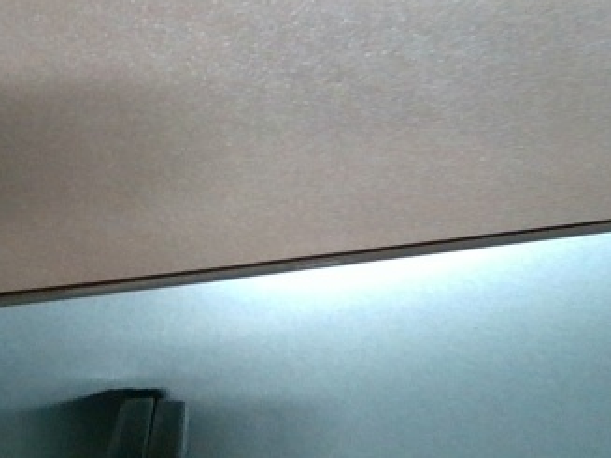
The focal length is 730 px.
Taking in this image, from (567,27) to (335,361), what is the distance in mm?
99

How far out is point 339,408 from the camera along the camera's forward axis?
0.181 meters

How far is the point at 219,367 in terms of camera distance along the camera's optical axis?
0.170 meters

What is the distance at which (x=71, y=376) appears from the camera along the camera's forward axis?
16.0 centimetres

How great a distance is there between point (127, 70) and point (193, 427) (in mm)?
84

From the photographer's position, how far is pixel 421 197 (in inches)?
7.13

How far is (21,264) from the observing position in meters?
0.156

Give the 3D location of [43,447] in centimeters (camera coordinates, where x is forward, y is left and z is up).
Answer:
(16.1, 5.9, -5.0)

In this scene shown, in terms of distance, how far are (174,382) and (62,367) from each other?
2.6 centimetres

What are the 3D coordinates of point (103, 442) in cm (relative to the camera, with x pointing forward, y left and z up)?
(16.5, 4.6, -4.9)

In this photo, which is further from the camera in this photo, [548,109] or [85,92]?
[548,109]

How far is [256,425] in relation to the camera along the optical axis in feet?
0.576

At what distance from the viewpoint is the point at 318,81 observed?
0.551 feet

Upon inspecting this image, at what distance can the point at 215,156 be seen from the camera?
0.164 meters

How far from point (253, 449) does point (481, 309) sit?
0.214ft

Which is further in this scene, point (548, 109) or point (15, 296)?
point (548, 109)

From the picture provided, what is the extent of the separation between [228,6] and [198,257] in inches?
2.27

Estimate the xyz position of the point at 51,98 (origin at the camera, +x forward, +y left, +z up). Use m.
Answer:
(0.151, 0.055, 0.028)

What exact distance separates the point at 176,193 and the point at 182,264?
1.7 cm

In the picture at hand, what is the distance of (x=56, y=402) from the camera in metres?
0.160

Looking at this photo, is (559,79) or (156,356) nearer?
(156,356)
